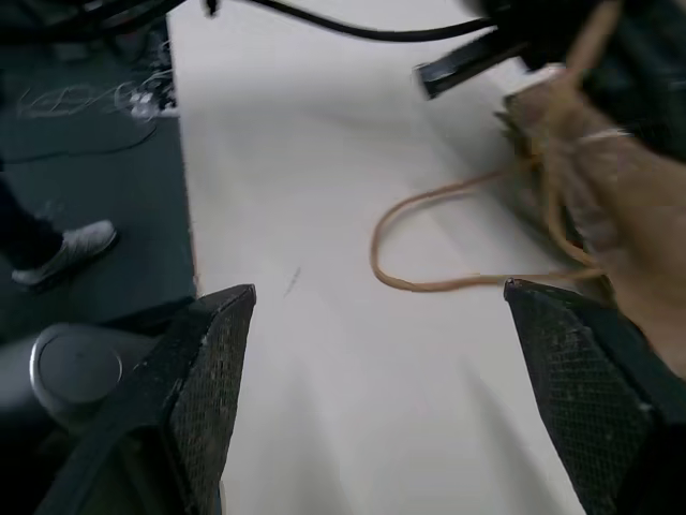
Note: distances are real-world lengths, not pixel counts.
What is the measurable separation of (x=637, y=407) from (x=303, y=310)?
0.464 ft

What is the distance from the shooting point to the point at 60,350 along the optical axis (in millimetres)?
328

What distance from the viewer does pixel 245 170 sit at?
0.248 meters

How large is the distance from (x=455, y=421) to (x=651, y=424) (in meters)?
0.105

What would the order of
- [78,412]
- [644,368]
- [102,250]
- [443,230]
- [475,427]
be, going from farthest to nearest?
1. [102,250]
2. [78,412]
3. [443,230]
4. [475,427]
5. [644,368]

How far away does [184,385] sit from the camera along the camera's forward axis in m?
0.062

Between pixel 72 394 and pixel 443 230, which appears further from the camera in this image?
pixel 72 394

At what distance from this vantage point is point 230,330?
84mm

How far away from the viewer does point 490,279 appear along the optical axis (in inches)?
7.56

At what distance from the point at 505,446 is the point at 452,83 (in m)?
0.151

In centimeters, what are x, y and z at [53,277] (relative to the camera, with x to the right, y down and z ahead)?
(-67.2, 4.7, 98.4)

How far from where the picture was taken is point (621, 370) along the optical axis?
62 mm

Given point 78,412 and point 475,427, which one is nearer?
point 475,427

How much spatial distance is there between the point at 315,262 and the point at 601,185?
122 millimetres

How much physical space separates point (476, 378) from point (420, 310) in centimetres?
3.7

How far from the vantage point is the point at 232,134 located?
0.270 meters

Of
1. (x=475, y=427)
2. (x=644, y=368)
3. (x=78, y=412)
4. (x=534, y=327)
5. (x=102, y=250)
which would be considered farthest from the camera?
(x=102, y=250)

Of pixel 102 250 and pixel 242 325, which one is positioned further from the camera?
pixel 102 250

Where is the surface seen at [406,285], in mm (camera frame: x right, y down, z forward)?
(31, 13, 192)

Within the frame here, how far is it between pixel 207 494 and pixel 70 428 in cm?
29.9

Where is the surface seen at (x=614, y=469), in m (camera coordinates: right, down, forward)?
(0.041, 0.032, 0.062)

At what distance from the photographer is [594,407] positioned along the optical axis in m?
0.067

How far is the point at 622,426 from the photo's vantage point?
0.200ft
